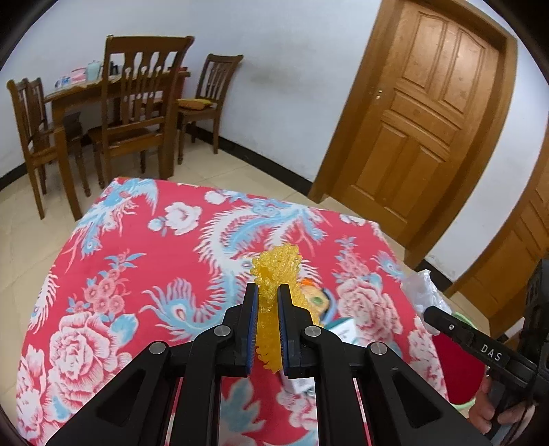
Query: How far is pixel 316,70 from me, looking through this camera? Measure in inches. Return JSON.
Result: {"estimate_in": 42.2}
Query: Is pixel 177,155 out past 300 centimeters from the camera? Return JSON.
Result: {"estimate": false}
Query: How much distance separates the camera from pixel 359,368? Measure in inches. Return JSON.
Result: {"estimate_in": 2.4}
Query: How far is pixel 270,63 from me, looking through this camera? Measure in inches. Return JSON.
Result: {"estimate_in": 47.4}
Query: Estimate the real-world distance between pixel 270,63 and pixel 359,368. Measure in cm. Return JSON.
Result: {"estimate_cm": 175.6}
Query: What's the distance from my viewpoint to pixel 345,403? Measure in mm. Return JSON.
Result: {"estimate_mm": 41}
